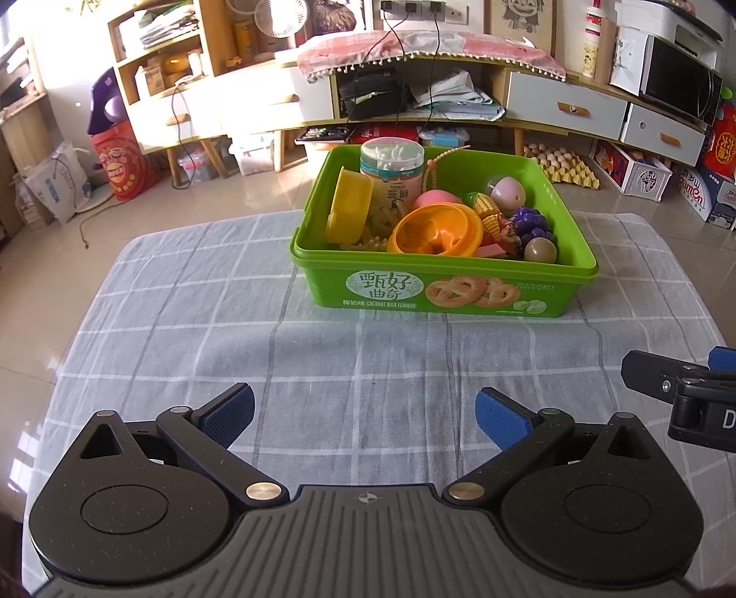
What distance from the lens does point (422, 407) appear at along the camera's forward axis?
0.785ft

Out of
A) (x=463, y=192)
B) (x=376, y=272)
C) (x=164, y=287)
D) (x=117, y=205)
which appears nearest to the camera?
(x=376, y=272)

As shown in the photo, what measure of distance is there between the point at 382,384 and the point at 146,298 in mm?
279

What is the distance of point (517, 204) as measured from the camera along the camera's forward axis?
0.350 metres

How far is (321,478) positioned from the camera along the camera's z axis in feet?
0.690

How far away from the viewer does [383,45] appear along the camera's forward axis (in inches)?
31.68

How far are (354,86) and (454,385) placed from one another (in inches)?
38.42

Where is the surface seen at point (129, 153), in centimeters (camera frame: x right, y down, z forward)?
(-99.1, -65.4, 106.8)

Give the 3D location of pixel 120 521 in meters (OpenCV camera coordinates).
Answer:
(-0.045, 0.038, 0.041)

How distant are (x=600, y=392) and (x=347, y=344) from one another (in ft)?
0.720

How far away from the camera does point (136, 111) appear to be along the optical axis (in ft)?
2.899

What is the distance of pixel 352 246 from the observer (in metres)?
0.321

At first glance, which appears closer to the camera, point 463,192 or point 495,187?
point 495,187

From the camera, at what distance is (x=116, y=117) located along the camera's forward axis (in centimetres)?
91.2

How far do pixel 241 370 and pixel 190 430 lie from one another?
0.194 metres

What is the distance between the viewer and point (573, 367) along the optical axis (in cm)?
25.1

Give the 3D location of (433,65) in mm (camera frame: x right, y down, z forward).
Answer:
(216, -799, 896)

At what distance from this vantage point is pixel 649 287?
0.305 meters

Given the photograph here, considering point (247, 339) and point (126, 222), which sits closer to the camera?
point (247, 339)

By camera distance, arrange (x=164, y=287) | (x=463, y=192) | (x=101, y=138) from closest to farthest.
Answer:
(x=164, y=287) → (x=463, y=192) → (x=101, y=138)

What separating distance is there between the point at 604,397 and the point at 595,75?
137.6 centimetres

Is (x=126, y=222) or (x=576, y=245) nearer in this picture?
(x=576, y=245)

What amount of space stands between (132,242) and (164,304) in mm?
182
